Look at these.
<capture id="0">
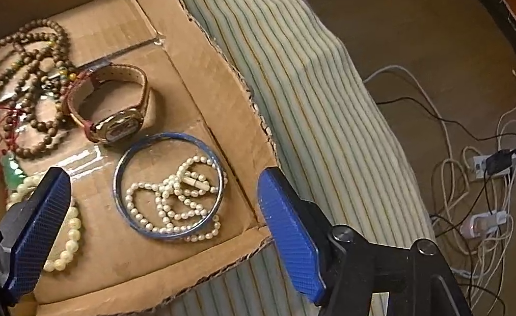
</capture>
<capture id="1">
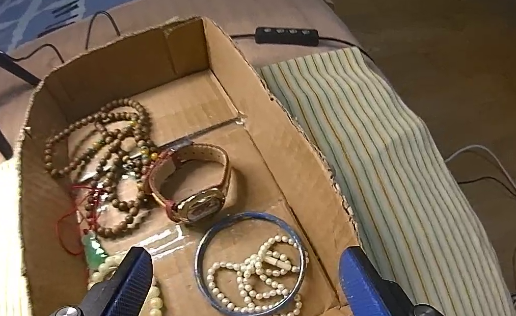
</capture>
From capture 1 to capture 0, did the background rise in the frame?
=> Yes.
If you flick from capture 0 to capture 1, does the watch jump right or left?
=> Right.
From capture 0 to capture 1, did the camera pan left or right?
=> Left.
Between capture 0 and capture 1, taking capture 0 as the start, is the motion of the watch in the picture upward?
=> No.
